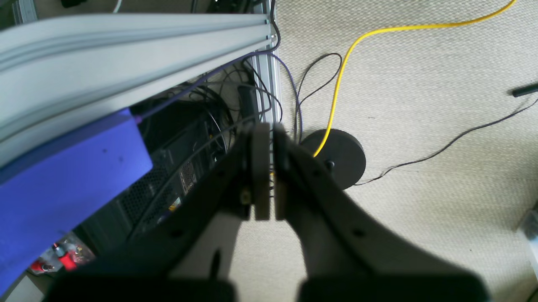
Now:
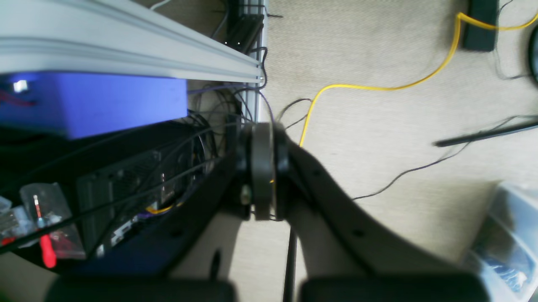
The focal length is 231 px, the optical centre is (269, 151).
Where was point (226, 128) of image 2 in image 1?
[240, 104]
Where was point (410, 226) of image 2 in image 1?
[469, 191]
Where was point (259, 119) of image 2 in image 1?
[276, 88]
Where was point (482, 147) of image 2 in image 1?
out of view
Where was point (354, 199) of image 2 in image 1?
[399, 167]
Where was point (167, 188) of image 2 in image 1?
[188, 179]
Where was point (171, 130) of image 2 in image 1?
[179, 115]
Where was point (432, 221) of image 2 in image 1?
[497, 184]
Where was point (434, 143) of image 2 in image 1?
[510, 92]
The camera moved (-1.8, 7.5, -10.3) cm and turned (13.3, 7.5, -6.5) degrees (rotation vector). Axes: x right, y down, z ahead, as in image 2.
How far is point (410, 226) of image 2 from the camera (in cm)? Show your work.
Same point in image 1: (469, 191)
Lens distortion: small
With the camera's turn undone = (469, 191) rotated by (-13.3, -7.5, 6.5) degrees = (426, 264)
Shift in y = 264 - 226 = 38 px
Pixels from centre = 264 - 151 = 113 px
Depth = (focal length * move down - pixels from centre * move ahead) / shift = (231 * 7.5 - 113 * (-10.3)) / 38 = (1732.5 - (-1163.9)) / 38 = 2896.4 / 38 = 76.2 cm
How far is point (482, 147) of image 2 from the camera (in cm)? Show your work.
Same point in image 1: out of view, so can't triangulate
Estimated depth: about 67.4 cm
